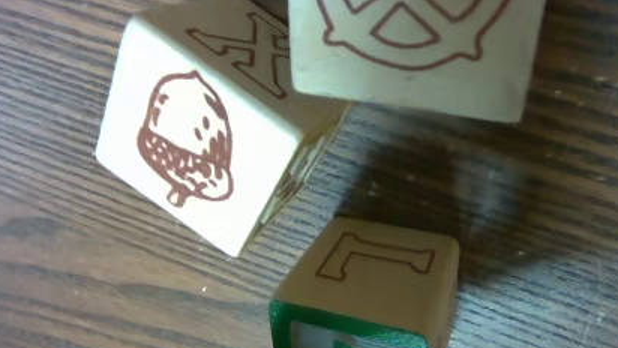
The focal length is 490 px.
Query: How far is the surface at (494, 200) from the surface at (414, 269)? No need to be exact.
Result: 2 cm.
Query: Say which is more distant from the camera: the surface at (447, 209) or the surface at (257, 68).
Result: The surface at (447, 209).
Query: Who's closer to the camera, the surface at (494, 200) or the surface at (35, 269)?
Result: The surface at (494, 200).
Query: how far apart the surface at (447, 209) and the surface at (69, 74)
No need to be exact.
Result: 9 cm.
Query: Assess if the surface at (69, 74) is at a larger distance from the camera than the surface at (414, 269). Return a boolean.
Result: True
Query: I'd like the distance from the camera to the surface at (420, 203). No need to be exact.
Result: 10 cm.
